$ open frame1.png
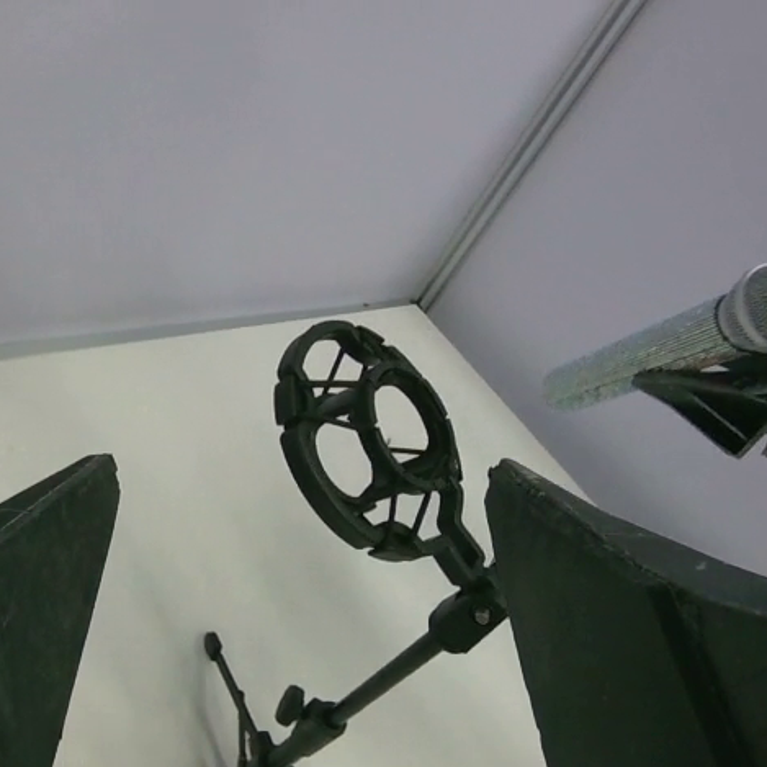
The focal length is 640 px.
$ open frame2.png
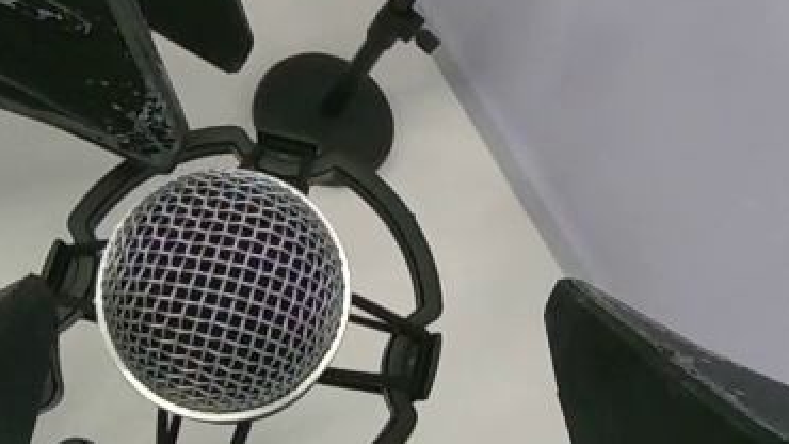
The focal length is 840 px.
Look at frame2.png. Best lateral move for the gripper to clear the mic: right.
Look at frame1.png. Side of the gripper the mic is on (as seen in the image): right
